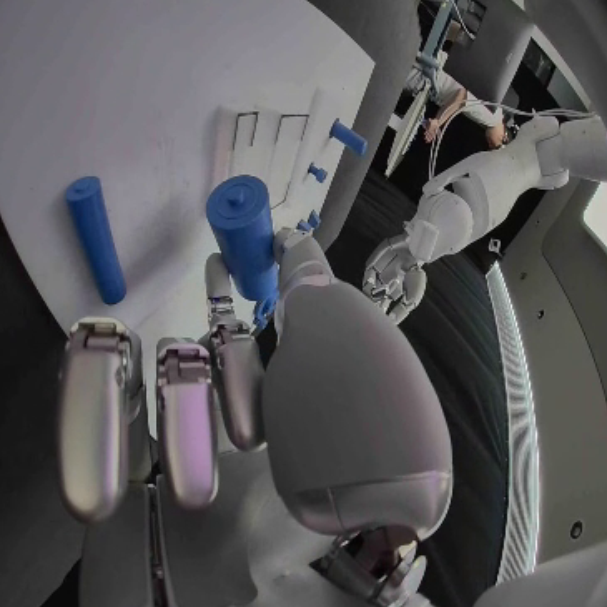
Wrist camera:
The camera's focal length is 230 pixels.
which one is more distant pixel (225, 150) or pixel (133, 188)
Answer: Pixel (225, 150)
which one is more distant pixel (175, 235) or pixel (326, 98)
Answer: Pixel (326, 98)
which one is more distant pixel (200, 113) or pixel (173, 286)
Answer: Pixel (173, 286)
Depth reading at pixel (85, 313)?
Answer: 3.1 inches
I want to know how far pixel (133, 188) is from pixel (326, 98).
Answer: 7.1 inches
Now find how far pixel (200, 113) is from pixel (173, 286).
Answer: 3.8 inches
